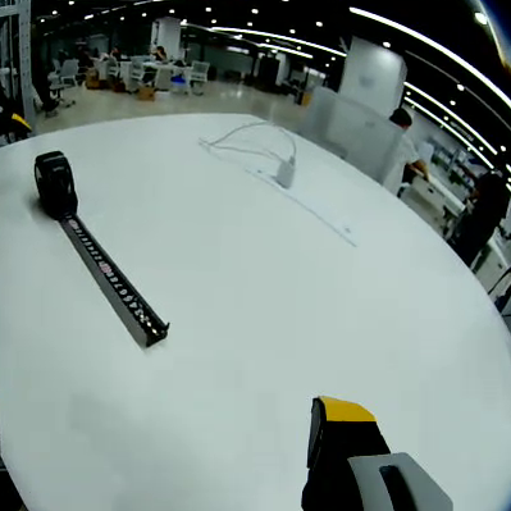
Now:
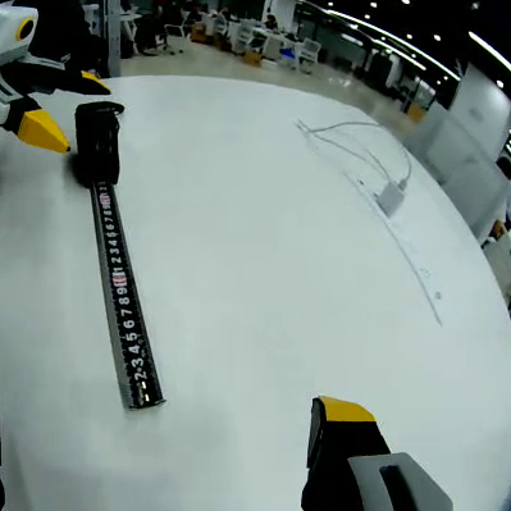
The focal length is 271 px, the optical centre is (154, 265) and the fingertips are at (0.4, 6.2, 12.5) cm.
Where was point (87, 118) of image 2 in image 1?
[44, 166]
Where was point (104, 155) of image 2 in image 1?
[65, 192]
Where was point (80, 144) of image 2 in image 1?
[40, 188]
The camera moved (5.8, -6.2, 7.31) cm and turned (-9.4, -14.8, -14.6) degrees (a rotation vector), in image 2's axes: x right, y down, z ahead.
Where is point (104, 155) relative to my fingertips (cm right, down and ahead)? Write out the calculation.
Same point in image 1: (65, 192)
Lens distortion: small
Without the rotation = (65, 192) rotated by (9.4, 14.8, 14.6) degrees = (161, 134)
Parallax in x = 161 - 104 = 57 px
Pixels from centre = 161 - 154 = 7 px
Depth = (focal length * move right - pixels from centre * move ahead) / parallax = (271 * 5.8 - 7 * 7.31) / 57 = (1571.8 - 51.17) / 57 = 1520.63 / 57 = 26.7 cm
Right of the camera: about -5.3 cm
Down from the camera: about -11.7 cm
Offset = (right, down, depth) - fingertips = (-5.3, -11.7, 26.7) - (0.4, 6.2, 12.5) = (-5.7, -17.9, 14.2) cm
Between the fingers? no
